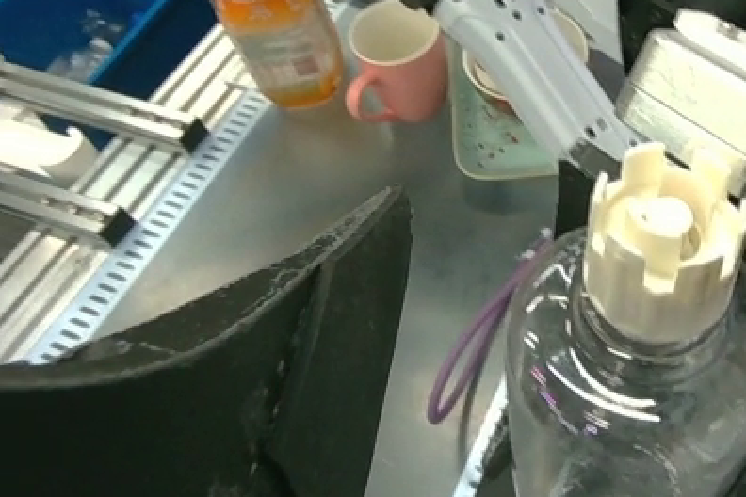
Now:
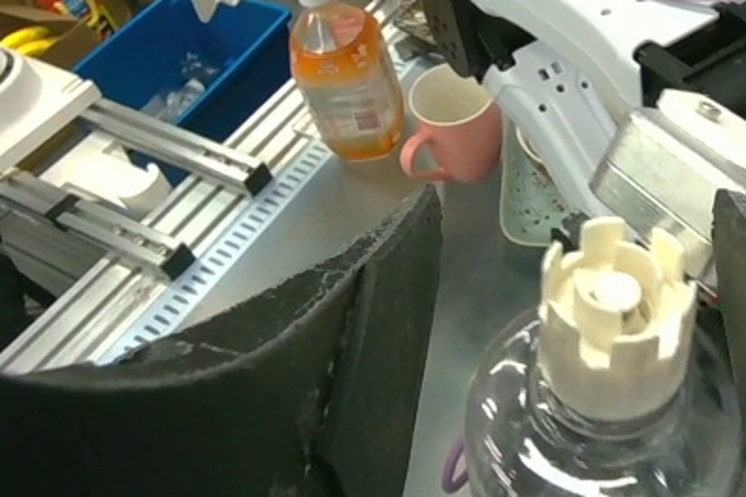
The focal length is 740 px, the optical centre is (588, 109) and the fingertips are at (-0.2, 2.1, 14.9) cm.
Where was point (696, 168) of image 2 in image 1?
[730, 86]
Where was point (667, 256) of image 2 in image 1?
[715, 178]
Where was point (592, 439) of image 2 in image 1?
[646, 362]
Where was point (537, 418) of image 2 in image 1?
[585, 346]
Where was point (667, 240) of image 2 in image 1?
[712, 161]
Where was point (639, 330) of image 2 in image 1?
[691, 254]
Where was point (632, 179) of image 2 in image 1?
[662, 103]
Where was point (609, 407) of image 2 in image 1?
[669, 329]
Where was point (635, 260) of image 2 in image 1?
[684, 184]
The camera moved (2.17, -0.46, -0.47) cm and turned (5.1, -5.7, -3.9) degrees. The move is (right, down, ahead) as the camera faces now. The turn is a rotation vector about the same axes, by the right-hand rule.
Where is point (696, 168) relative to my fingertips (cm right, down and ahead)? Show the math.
Same point in image 1: (730, 86)
Lens distortion: small
Without the rotation = (730, 86) rotated by (-5.1, 5.7, 3.9) degrees = (807, 165)
Parallax in x = 807 - 696 = 111 px
Pixels from centre = 807 - 588 = 219 px
Depth = (focal length × move right - pixels from centre × move ahead) / parallax = (740 × 2.17 - 219 × (-0.47)) / 111 = (1605.8 - (-102.93)) / 111 = 1708.73 / 111 = 15.4 cm
Right of the camera = (x - centre x) × depth / focal length = (696 - 588) × 15.4 / 740 = 2.2 cm
Down from the camera = (y - centre y) × depth / focal length = (168 - 109) × 15.4 / 740 = 1.2 cm
Offset = (right, down, depth) - fingertips = (2.2, 1.2, 15.4) - (-0.2, 2.1, 14.9) = (2.4, -0.9, 0.5) cm
Between the fingers? maybe
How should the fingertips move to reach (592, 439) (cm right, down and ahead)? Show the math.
Same point in image 1: (646, 362)
Lens distortion: small
Without the rotation = (646, 362) rotated by (-5.1, 5.7, 3.9) degrees = (704, 448)
Parallax in x = 704 - 592 = 112 px
Pixels from centre = 704 - 588 = 116 px
Depth = (focal length × move right - pixels from centre × move ahead) / parallax = (740 × 2.17 - 116 × (-0.47)) / 112 = (1605.8 - (-54.52)) / 112 = 1660.32 / 112 = 14.8 cm
Right of the camera = (x - centre x) × depth / focal length = (592 - 588) × 14.8 / 740 = 0.1 cm
Down from the camera = (y - centre y) × depth / focal length = (439 - 109) × 14.8 / 740 = 6.6 cm
Offset = (right, down, depth) - fingertips = (0.1, 6.6, 14.8) - (-0.2, 2.1, 14.9) = (0.3, 4.5, -0.1) cm
Between the fingers? no
